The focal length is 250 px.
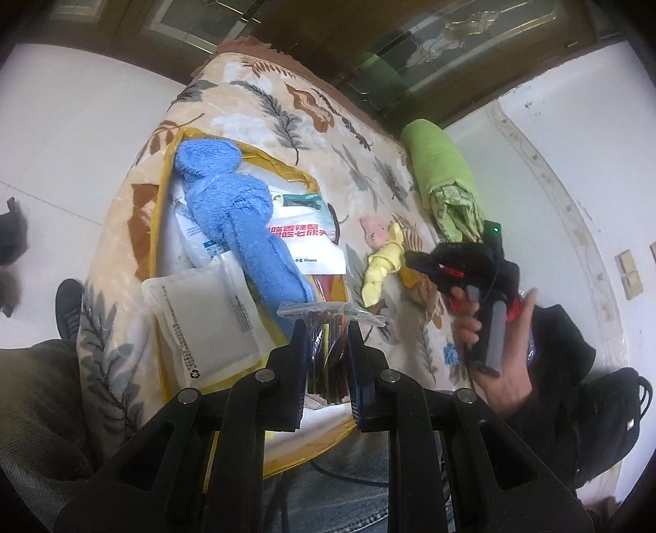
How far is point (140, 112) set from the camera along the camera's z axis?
1.933 feet

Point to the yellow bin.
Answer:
[168,165]

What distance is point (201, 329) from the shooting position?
0.453 feet

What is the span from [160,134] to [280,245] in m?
0.226

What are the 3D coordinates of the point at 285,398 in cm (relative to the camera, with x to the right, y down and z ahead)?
(-1.2, 4.1, 7.1)

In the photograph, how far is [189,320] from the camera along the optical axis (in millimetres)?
133

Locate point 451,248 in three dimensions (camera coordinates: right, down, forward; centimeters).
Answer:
(16.5, -2.6, 30.1)

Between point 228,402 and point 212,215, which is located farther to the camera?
point 212,215

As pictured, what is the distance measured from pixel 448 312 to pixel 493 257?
39.2cm

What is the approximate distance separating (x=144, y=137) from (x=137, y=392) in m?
0.829

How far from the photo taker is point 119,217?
0.555ft

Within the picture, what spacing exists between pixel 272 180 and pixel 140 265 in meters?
0.181

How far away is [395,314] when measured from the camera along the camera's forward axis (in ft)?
1.342

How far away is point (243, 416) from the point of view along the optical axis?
0.191 ft

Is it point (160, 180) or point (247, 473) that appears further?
point (160, 180)

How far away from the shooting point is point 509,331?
243 mm

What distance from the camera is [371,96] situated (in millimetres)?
971

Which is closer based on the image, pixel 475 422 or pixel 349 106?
pixel 475 422

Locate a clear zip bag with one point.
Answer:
(328,328)
